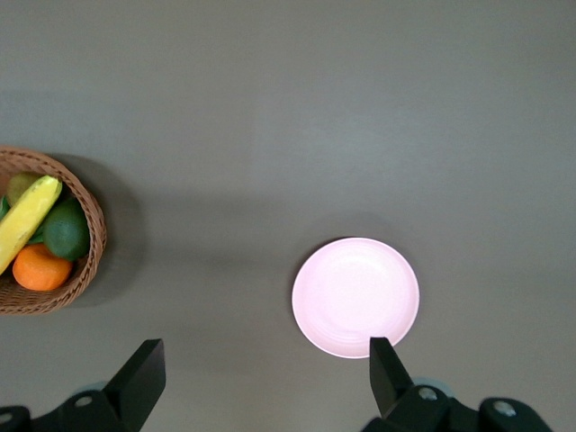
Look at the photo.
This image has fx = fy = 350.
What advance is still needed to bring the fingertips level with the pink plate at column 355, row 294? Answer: The pink plate at column 355, row 294: 38.5cm.
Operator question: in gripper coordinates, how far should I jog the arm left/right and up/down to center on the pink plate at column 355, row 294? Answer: The gripper should go 11.8cm right and 11.0cm down.
